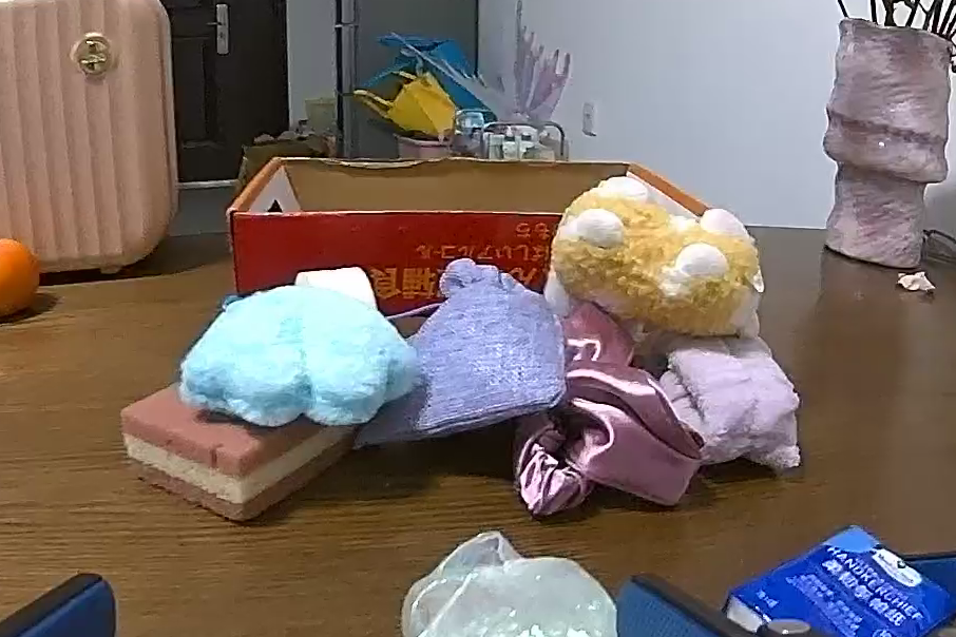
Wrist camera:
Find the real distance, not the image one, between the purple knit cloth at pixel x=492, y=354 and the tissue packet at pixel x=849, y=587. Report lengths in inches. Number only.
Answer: 6.7
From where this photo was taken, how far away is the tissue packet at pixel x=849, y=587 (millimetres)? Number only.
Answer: 207
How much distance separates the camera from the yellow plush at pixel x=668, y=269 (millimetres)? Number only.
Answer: 335
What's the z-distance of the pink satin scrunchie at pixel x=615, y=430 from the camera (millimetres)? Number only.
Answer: 297
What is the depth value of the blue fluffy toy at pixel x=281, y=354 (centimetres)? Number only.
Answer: 30.2
